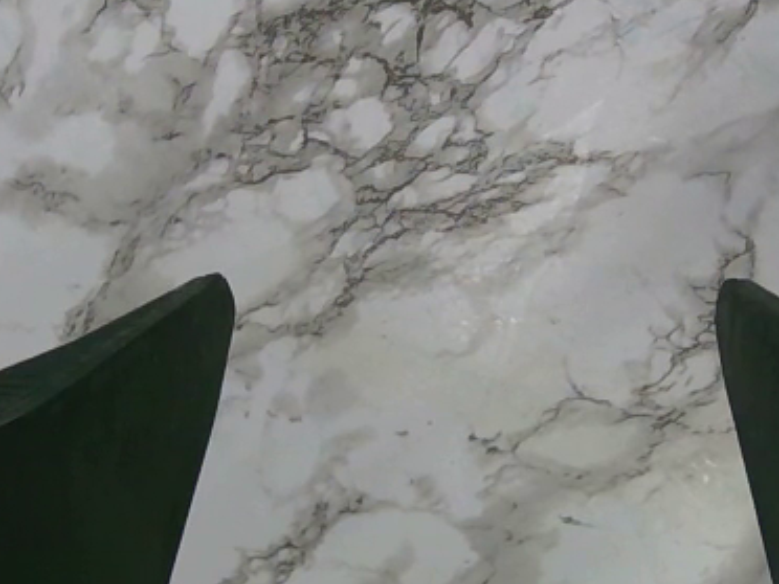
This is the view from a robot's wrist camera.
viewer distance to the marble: 34 centimetres.
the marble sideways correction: 1 centimetre left.
